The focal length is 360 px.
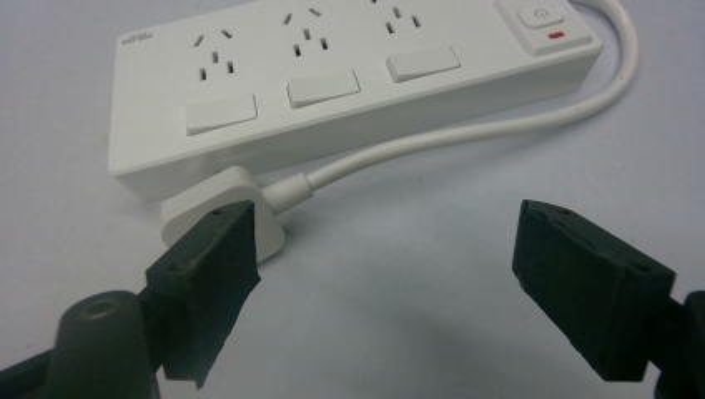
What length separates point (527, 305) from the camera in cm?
13.1

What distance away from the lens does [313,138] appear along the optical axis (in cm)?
15.3

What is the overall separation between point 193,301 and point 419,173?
4.49 inches

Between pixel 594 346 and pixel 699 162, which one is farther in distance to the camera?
pixel 699 162

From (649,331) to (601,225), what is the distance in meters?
0.091

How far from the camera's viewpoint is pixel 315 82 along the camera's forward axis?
0.499 ft

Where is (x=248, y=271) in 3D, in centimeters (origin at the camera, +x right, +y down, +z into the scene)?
(-2.6, 1.8, 9.0)

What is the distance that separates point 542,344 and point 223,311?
0.357 ft

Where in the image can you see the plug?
[197,208]

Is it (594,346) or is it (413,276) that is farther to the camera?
(413,276)

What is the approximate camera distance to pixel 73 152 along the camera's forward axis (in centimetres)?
18.1

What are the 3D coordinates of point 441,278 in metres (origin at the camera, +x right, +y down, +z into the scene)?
(0.034, 0.030, 0.138)

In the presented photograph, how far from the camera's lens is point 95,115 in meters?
0.191

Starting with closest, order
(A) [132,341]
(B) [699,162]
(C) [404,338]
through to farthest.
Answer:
(A) [132,341]
(C) [404,338]
(B) [699,162]

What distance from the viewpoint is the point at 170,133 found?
0.149m

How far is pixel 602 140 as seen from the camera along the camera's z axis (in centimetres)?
15.9

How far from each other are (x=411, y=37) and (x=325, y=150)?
0.064 metres

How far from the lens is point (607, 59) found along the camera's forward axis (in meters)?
0.179
